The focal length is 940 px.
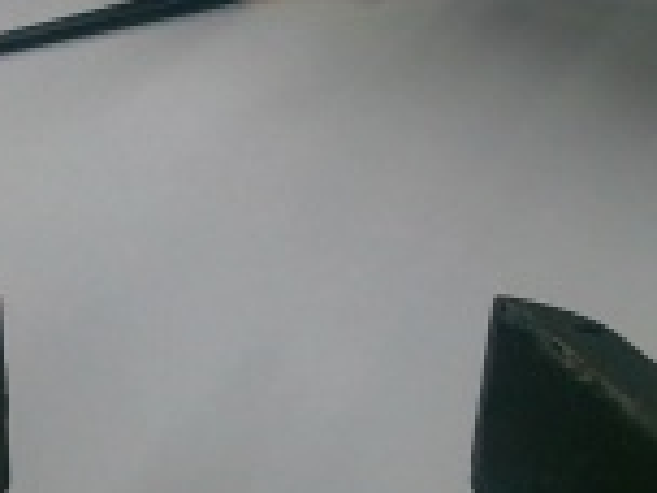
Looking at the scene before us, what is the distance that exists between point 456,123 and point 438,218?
45 millimetres

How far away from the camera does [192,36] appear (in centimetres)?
31.4

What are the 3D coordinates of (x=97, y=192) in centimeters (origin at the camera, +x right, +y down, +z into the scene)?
(-6.5, -1.5, 25.9)

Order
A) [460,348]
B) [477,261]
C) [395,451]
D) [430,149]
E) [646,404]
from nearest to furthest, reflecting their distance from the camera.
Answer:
[646,404]
[395,451]
[460,348]
[477,261]
[430,149]

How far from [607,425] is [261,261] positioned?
7.01 inches

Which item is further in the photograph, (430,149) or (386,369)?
(430,149)

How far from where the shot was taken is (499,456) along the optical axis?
0.105 metres

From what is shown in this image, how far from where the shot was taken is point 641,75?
361 mm

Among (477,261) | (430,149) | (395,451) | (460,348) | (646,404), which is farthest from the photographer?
(430,149)

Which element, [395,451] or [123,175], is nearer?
[395,451]

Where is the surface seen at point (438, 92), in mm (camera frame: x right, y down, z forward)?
(35, -50, 326)

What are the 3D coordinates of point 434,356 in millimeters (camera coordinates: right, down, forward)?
(27, 29, 253)

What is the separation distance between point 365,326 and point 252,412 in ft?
0.141

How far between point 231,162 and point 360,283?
2.14 inches

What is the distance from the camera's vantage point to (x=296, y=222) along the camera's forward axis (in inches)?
10.65

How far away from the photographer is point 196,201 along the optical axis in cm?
26.6

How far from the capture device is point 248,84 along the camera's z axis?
0.999 feet

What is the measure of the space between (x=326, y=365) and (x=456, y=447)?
3.7 centimetres

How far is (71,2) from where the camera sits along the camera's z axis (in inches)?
12.22

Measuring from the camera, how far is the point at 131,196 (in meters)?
0.260

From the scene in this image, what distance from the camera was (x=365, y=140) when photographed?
0.301 meters

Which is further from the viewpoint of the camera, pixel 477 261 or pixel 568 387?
pixel 477 261

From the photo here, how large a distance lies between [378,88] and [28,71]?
4.48 inches
